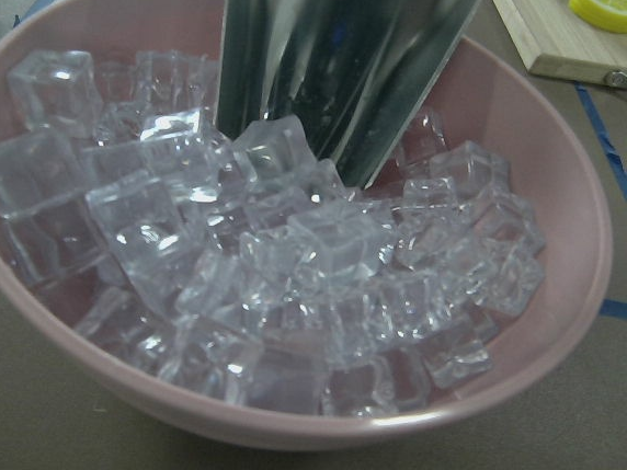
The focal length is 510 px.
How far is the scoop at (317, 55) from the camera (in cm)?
20.4
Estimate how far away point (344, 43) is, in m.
0.20
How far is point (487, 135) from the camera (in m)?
0.21
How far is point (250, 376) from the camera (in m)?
0.14
